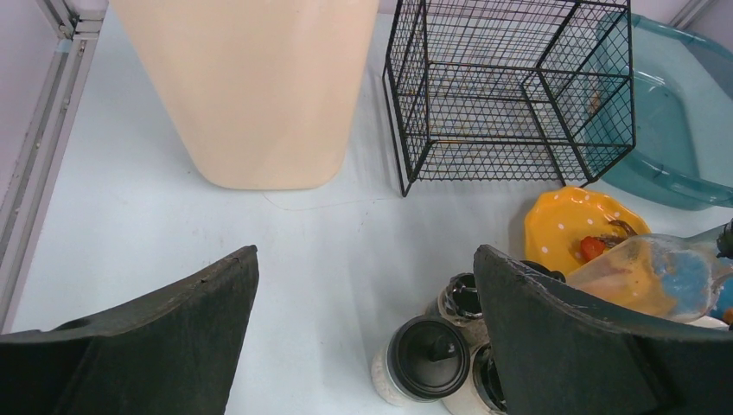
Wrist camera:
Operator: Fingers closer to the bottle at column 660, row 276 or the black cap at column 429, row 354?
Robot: black cap
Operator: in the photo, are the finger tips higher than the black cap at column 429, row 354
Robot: yes
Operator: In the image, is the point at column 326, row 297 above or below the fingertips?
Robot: below
